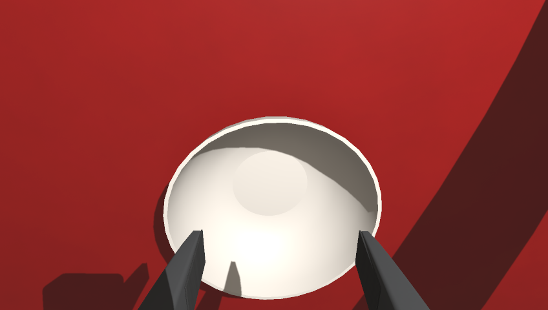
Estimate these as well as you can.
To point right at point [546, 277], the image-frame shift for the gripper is down.
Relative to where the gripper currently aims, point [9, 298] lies 28.3 centimetres left and 20.9 centimetres down.
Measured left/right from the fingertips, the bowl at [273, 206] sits 0.2 centimetres left.
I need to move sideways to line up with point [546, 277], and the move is 32.1 centimetres right.
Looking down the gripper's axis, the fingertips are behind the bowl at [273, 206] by 18.8 centimetres.
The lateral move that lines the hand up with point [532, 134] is 24.4 centimetres right.
